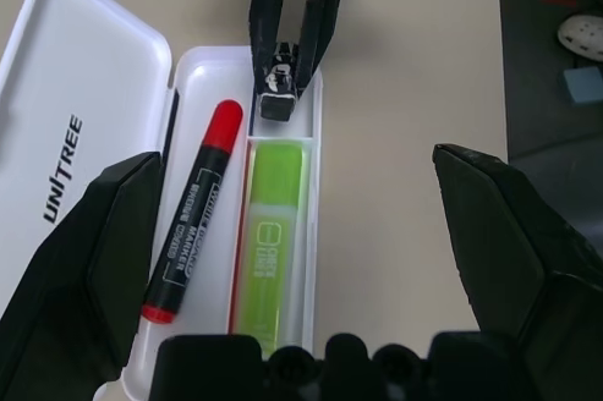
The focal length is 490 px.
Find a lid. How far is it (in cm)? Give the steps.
Location: (278, 159)
Opposite edges: (274, 205), (278, 142)
Span in the image = √((278 − 274)² + (205 − 142)²) = 63 px
Physical span ≈ 3.5 cm
Depth = focal length × physical span / span in the image = 490 × 3.5 / 63 = 27.2 cm
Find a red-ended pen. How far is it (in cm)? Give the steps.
Location: (182, 245)
Opposite edges: (154, 322), (236, 102)
Span in the image = √((236 − 154)² + (322 − 102)²) = 235 px
Physical span ≈ 12.5 cm
Depth = focal length × physical span / span in the image = 490 × 12.5 / 235 = 26.1 cm
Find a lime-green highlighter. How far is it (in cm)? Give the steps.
Location: (272, 210)
Opposite edges: (244, 245), (292, 251)
Span in the image = √((292 − 244)² + (251 − 245)²) = 48 px
Physical span ≈ 2.4 cm
Depth = focal length × physical span / span in the image = 490 × 2.4 / 48 = 24.5 cm
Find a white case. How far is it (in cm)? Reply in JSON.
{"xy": [82, 60], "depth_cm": 24.6}
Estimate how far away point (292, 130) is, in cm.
27.4
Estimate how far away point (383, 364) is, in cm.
6.3
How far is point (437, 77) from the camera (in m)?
0.285
